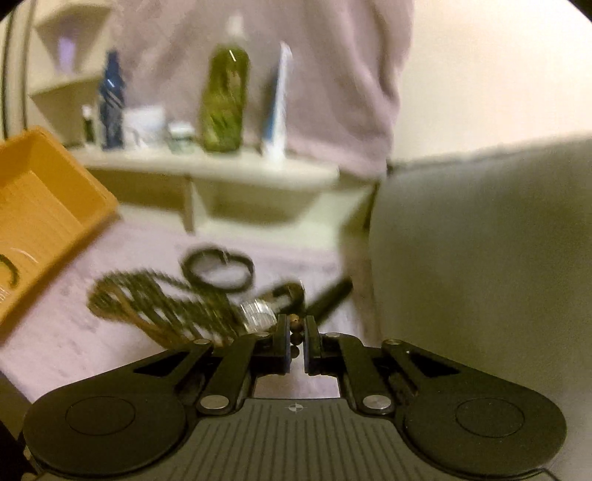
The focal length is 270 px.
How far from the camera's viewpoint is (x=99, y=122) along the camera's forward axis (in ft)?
0.986

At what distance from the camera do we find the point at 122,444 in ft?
0.117

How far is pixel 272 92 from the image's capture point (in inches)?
12.20

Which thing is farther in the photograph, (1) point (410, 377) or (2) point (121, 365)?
(2) point (121, 365)

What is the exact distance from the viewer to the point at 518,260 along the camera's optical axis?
0.123 metres

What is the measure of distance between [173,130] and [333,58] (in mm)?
223

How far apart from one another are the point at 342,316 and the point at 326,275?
0.207 ft

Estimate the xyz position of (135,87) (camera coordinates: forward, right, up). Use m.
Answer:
(0.309, -0.237, 0.245)

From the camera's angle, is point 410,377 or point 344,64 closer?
point 410,377

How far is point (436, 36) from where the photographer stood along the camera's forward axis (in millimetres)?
265

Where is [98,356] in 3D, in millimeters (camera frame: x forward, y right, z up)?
(182, -167, -89)

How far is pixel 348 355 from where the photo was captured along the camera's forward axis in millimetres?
80

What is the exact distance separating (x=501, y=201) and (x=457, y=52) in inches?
12.05

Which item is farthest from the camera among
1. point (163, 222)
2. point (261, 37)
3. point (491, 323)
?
point (163, 222)

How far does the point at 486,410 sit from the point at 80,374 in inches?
10.23

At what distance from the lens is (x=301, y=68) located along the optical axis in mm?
288

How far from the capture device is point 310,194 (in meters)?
0.399

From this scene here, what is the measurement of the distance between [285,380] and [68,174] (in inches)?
15.43

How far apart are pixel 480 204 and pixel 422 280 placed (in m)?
0.073

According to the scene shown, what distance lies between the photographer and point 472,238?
0.524 ft

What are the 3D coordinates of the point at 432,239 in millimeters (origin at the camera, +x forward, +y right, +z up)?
(197, 107, 10)

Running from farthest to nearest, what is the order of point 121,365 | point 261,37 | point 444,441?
point 261,37
point 121,365
point 444,441

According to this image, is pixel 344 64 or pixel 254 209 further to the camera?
pixel 254 209
